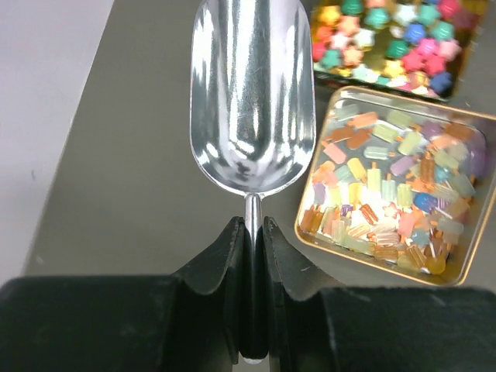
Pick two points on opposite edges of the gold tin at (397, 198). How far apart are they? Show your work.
True size ≈ 20.5 cm
Edge pixels: (378, 268), (425, 101)
Size in the image = √((425 - 378)² + (268 - 101)²) = 173 px
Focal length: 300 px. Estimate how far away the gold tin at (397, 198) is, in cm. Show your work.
Distance = focal length · true size / size in the image = 300 · 20.5 / 173 = 35.5 cm
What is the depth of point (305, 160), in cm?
13.9
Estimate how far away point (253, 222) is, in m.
0.12
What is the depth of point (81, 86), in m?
0.46
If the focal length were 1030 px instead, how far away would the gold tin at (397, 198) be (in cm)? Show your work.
Distance = focal length · true size / size in the image = 1030 · 20.5 / 173 = 122.1 cm
